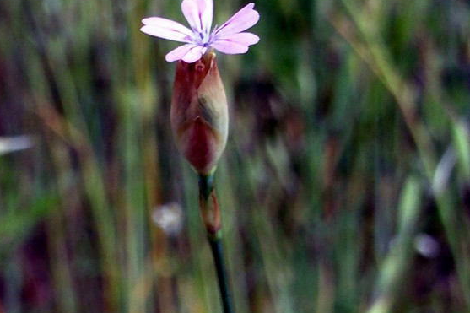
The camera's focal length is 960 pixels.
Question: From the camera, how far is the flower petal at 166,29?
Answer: 114 millimeters from the camera.

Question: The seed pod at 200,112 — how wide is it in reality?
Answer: Roughly 6 millimeters.

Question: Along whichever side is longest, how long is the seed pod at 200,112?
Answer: I'd say 13 millimeters.

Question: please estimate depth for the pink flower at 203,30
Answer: It's roughly 114 millimeters from the lens.

